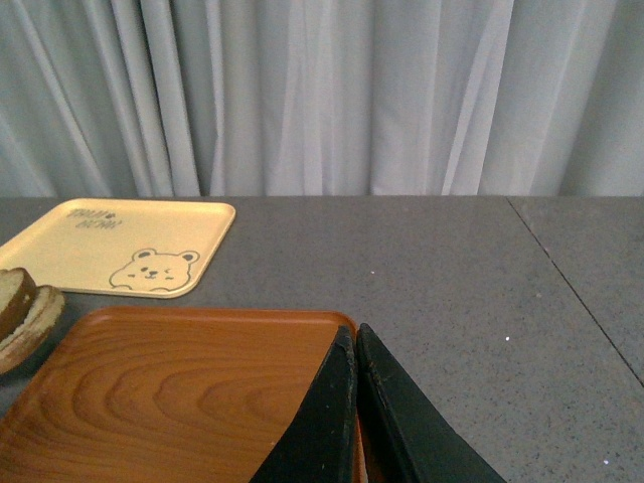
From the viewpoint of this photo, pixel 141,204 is 66.9 cm away.
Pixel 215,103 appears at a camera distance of 61.1 cm.
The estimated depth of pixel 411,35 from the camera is 53.0 cm.
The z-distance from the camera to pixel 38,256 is 55.6 cm.
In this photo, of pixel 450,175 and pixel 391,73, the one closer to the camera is pixel 391,73.
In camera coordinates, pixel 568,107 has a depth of 60.5 cm.
